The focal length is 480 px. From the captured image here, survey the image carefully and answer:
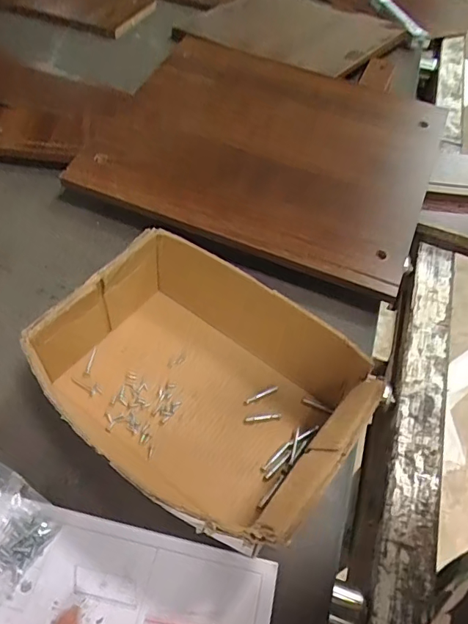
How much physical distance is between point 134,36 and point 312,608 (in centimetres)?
94.1

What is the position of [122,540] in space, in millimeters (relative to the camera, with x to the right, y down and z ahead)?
(-90, 183, 387)

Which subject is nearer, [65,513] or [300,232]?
[65,513]

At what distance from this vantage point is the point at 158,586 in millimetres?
366

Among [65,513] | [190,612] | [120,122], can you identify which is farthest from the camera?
[120,122]

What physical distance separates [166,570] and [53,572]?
0.09 metres

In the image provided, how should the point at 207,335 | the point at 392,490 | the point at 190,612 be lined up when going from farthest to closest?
the point at 207,335 > the point at 392,490 > the point at 190,612

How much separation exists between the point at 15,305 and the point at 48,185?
206 mm

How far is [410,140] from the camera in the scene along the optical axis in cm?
67.4

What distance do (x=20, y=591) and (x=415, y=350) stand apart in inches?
17.12

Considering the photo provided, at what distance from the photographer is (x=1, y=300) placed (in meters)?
0.52

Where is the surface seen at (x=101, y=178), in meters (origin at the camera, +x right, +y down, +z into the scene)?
(-0.160, -0.161, 0.585)

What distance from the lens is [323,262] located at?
0.54m

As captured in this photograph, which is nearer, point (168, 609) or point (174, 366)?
point (168, 609)

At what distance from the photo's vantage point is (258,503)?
405mm

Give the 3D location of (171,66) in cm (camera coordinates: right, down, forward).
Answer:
(-9.1, -35.6, 70.1)

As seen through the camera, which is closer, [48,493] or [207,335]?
[48,493]

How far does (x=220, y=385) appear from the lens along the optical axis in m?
0.47

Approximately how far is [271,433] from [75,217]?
1.211 ft

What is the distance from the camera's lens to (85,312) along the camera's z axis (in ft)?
1.42

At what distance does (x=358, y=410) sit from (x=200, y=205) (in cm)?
30.9

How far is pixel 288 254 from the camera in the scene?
536 mm

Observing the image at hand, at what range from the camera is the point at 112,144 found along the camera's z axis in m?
0.63
